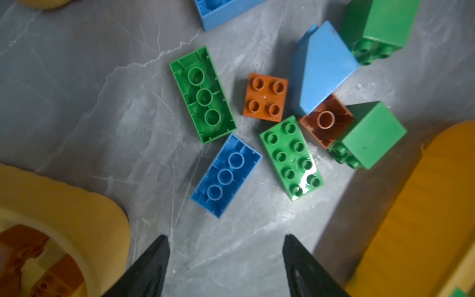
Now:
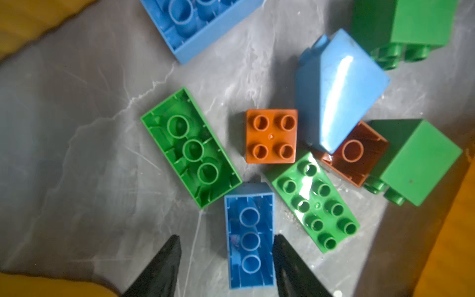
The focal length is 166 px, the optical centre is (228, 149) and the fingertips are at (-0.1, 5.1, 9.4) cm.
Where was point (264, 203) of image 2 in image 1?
[250, 152]
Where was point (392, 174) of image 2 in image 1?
[351, 140]
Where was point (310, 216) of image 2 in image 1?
[286, 167]
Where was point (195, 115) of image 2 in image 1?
[210, 70]
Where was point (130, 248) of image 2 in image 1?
[140, 175]
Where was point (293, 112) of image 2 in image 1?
[284, 81]
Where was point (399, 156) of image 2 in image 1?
[358, 126]
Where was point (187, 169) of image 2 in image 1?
[197, 111]
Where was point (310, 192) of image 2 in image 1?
[288, 146]
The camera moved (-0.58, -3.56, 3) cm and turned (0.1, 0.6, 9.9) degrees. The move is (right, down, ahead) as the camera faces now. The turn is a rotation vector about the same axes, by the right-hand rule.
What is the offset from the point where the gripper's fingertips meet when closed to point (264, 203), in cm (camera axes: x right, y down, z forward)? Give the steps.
Match in image 1: (250, 152)
Lens distortion: small
Corrected for the turn = (250, 152) rotated by (-0.1, -0.6, -9.9) degrees = (248, 149)
Shift in y = 149 − 203 = -54 px
Pixels from centre = 149 − 149 = 0 px
Depth = (focal length × move down − pixels from centre × move ahead) ÷ shift = (166 × (-3.56) − 0 × 3) ÷ (-54) = (-590.96 − 0) ÷ (-54) = -590.96 ÷ (-54) = 10.9 cm
Right of the camera ≈ 2.4 cm
Down from the camera ≈ 3.3 cm
From the fingertips = (right, down, depth) − fingertips = (2.4, 3.3, 10.9) − (-0.1, 5.1, 9.4) = (2.5, -1.8, 1.5) cm
If I closed now, would that point be between the fingertips? no
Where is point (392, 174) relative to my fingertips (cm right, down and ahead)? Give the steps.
Match in image 1: (351, 140)
Lens distortion: small
Corrected for the turn = (351, 140) rotated by (-0.1, -0.6, -9.9) degrees = (345, 120)
Shift in y = 120 − 174 = -54 px
Pixels from centre = 120 − 149 = -29 px
Depth = (focal length × move down − pixels from centre × move ahead) ÷ shift = (166 × (-3.56) − (-29) × 3) ÷ (-54) = (-590.96 − (-87)) ÷ (-54) = -503.96 ÷ (-54) = 9.3 cm
Right of the camera = (x − centre x) × depth ÷ focal length = (392 − 228) × 9.3 ÷ 166 = 9.2 cm
Down from the camera = (y − centre y) × depth ÷ focal length = (174 − 149) × 9.3 ÷ 166 = 1.4 cm
From the fingertips = (right, down, depth) − fingertips = (9.2, 1.4, 9.3) − (-0.1, 5.1, 9.4) = (9.3, -3.7, -0.1) cm
If I closed now, would that point be between the fingertips? no
